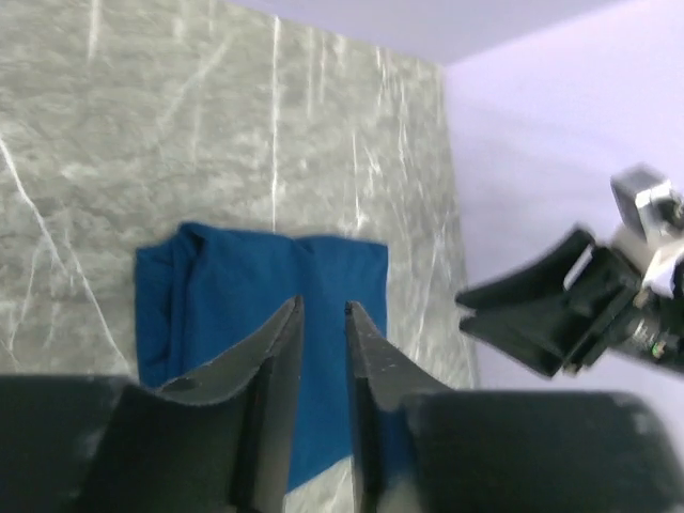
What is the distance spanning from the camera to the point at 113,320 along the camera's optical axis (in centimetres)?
25.8

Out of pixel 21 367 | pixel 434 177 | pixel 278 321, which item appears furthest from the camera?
pixel 434 177

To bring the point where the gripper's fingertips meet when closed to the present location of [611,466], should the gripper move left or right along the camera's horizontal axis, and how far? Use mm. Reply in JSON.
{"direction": "right", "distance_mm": 25}

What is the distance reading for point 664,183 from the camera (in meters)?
0.278

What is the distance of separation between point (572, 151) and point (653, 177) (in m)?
0.293

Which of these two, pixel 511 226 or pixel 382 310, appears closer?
pixel 382 310

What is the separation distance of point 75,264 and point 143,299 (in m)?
0.045

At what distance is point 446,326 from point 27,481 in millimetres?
600

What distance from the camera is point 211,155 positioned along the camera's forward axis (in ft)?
1.035

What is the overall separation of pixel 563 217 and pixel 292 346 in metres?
0.575

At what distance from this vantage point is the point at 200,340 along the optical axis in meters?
0.276

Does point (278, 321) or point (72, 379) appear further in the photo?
point (278, 321)

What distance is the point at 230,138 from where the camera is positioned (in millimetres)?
329

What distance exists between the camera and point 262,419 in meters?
0.067

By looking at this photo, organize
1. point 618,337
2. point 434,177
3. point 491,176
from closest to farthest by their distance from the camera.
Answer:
1. point 618,337
2. point 434,177
3. point 491,176

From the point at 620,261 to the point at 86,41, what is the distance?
0.384m

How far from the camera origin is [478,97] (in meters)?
0.617

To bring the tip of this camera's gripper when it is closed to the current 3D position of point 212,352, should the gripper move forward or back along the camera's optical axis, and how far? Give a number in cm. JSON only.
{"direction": "forward", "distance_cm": 13.3}

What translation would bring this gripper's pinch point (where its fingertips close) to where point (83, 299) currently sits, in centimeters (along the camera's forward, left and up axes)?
(9.7, 14.6, -0.6)

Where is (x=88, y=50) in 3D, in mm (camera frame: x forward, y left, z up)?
(252, 154, 127)

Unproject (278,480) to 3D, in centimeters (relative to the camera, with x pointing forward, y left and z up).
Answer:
(8.6, 1.3, -4.6)

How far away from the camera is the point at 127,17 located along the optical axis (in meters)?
0.271

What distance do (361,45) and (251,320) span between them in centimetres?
33.9

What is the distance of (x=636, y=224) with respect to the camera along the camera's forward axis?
0.291 meters

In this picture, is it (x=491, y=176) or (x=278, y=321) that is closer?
(x=278, y=321)

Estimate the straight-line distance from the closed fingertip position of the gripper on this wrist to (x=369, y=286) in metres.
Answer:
0.282

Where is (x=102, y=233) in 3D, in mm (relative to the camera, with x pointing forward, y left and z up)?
(255, 146, 16)
